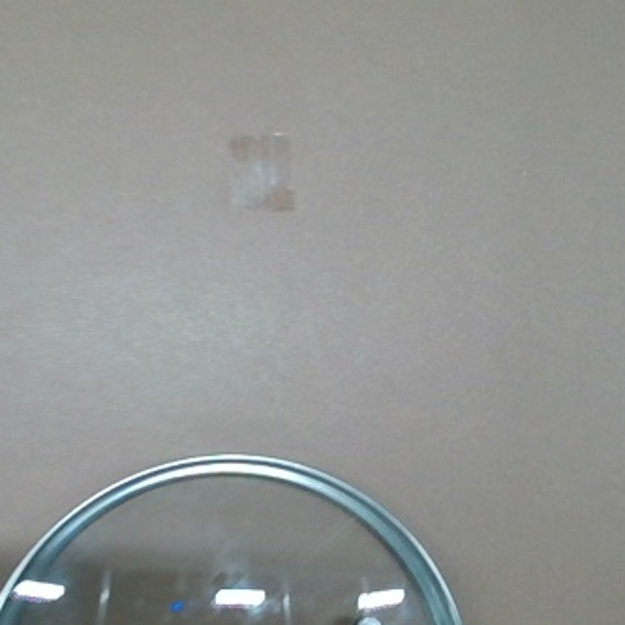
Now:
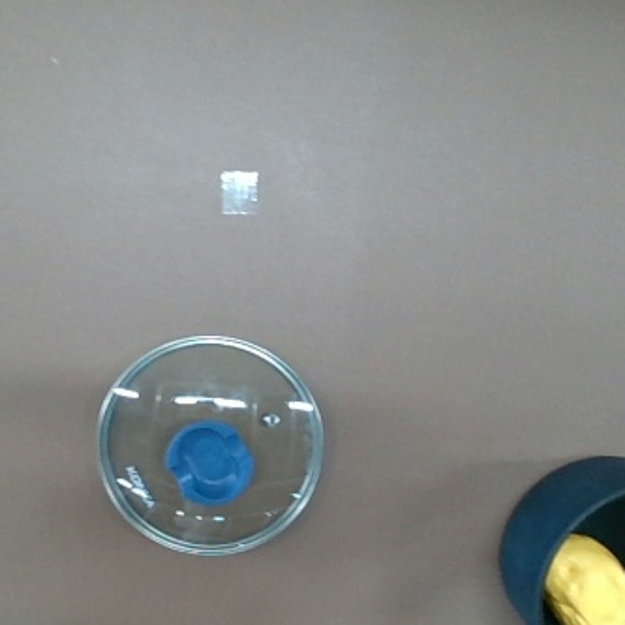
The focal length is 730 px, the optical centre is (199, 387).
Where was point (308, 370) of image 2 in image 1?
[420, 515]
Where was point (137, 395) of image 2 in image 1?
[63, 593]
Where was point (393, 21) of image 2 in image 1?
out of view
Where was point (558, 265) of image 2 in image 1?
out of view
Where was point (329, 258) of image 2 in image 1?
[442, 288]
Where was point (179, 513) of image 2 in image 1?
out of view
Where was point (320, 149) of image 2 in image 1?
[406, 87]
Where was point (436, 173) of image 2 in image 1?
[617, 130]
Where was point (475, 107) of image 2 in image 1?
out of view
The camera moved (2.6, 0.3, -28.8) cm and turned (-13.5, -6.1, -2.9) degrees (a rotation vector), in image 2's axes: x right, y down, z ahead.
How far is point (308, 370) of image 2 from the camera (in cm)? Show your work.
In image 1: (420, 515)
Lens distortion: small
Without the rotation = (420, 515) rotated by (13.5, 6.1, 2.9) degrees = (501, 356)
Disparity in x = 501 - 308 = 193 px
Pixels from centre = 501 - 199 = 302 px
Depth = (focal length * move right - pixels from centre * move ahead) / disparity = (730 * 2.6 - 302 * (-28.8)) / 193 = (1898 - (-8697.6)) / 193 = 10595.6 / 193 = 54.9 cm
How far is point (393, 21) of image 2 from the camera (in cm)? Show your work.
In image 1: out of view, so can't triangulate
Estimated depth ~ 50.0 cm
